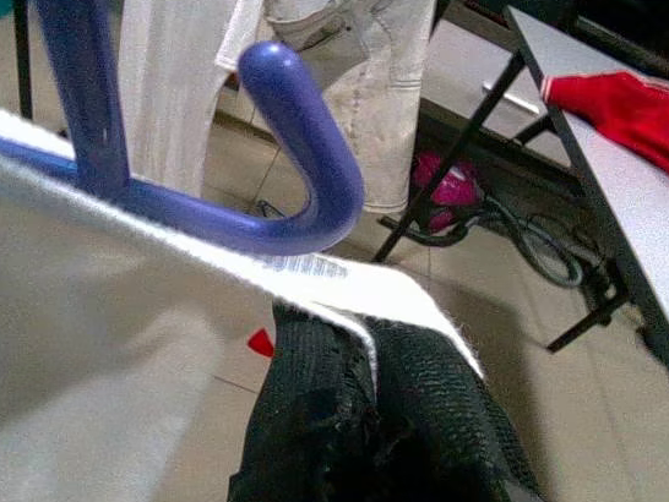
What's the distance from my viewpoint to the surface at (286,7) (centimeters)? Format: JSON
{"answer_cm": 87.7}
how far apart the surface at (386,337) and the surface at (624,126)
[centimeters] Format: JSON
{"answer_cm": 64.0}
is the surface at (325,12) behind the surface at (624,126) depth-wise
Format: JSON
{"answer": true}
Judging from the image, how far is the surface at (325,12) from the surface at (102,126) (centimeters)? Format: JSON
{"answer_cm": 79.2}
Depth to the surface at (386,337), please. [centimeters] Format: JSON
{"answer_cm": 7.4}
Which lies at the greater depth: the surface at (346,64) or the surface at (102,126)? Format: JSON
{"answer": "surface at (346,64)"}
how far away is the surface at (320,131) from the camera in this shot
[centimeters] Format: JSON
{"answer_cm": 6.7}
